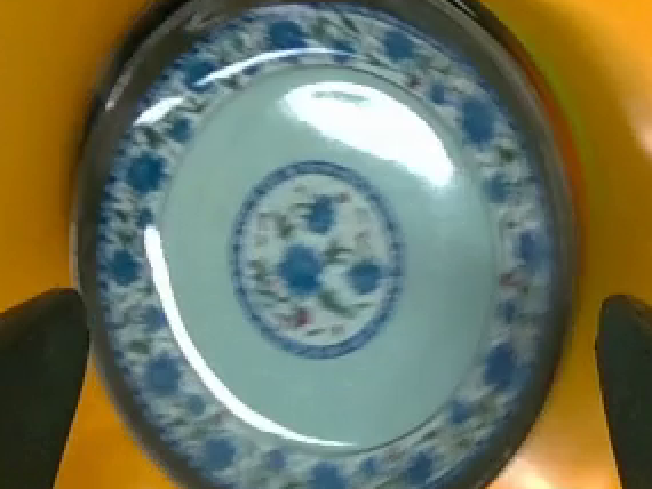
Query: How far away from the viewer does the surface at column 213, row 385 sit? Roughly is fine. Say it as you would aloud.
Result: Twenty-six centimetres.
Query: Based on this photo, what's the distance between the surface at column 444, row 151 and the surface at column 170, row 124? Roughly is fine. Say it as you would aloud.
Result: Eight centimetres.
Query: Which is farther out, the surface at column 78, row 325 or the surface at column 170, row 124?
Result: The surface at column 170, row 124.
